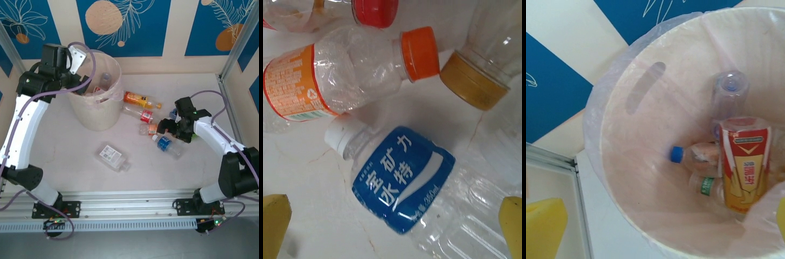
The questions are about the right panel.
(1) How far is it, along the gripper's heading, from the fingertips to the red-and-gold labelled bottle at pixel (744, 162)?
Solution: Around 7.0 in.
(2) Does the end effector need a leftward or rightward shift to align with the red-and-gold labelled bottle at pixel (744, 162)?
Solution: Right.
